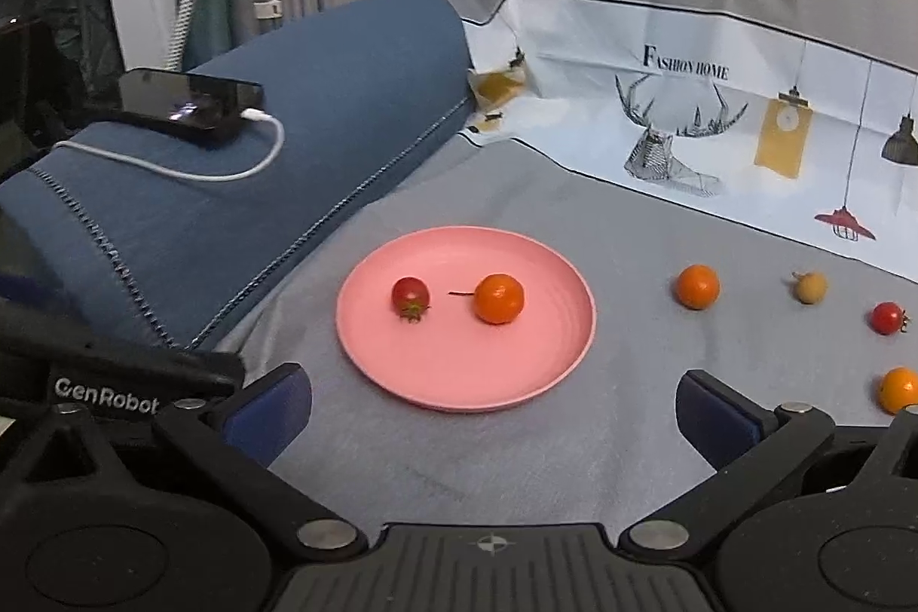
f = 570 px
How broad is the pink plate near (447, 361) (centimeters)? About 19.9 cm.
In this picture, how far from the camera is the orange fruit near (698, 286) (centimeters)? Roughly 46.8 cm.
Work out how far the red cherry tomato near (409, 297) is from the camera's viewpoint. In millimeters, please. Approximately 440 mm.
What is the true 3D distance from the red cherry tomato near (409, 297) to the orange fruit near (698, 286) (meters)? That's roughly 0.245 m.
